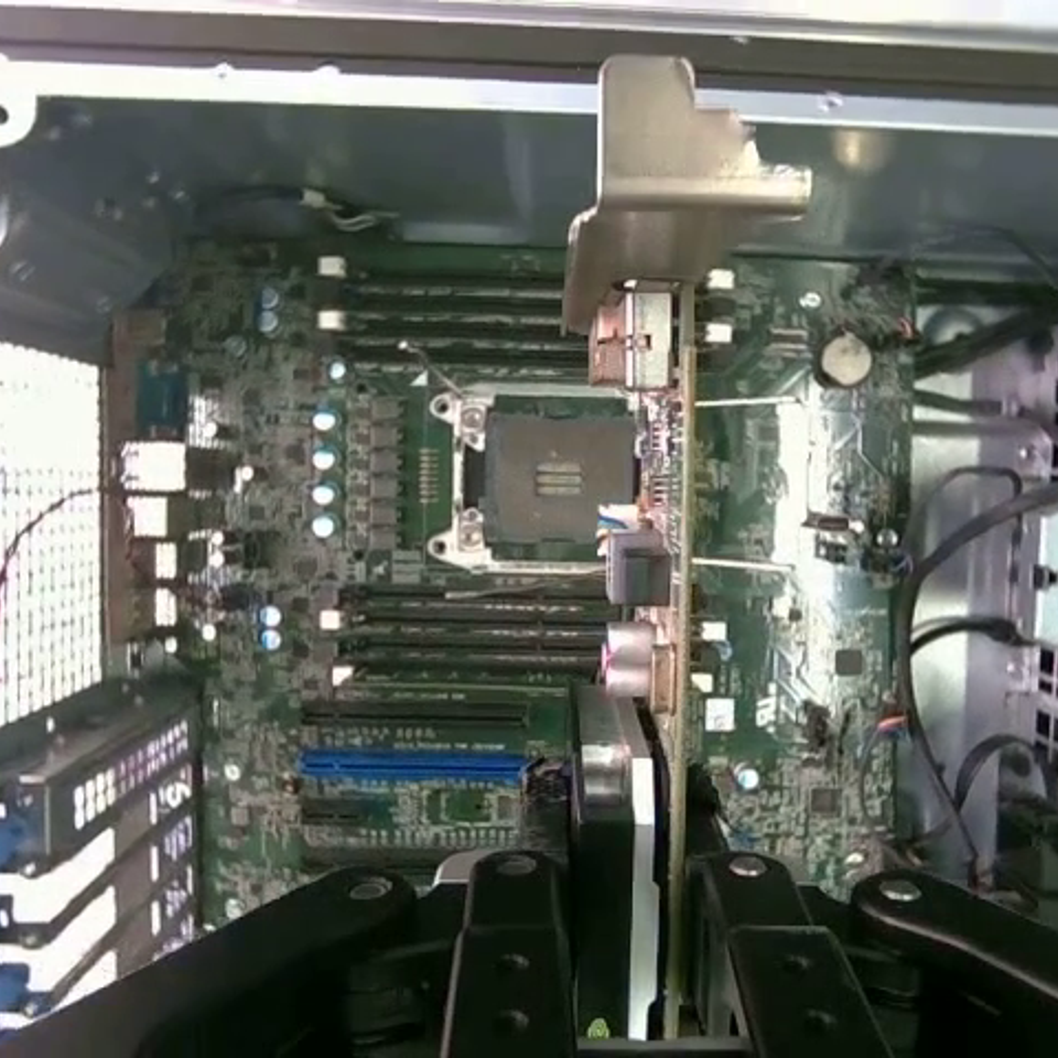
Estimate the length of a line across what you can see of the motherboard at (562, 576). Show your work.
Physical span ~ 29.8 cm
Edge pixels: (139, 580), (897, 574)
Span in pixels = sqrt((897 - 139)**2 + (580 - 574)**2) = 758 px
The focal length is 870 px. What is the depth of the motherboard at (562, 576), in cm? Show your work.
Depth = focal length * physical span / span in pixels = 870 * 29.8 / 758 = 34.2 cm
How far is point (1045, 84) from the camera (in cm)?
19.6
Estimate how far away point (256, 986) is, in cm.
8.2
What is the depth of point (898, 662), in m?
0.355
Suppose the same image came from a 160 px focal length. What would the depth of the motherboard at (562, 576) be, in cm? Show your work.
Depth = focal length * physical span / span in pixels = 160 * 29.8 / 758 = 6.3 cm
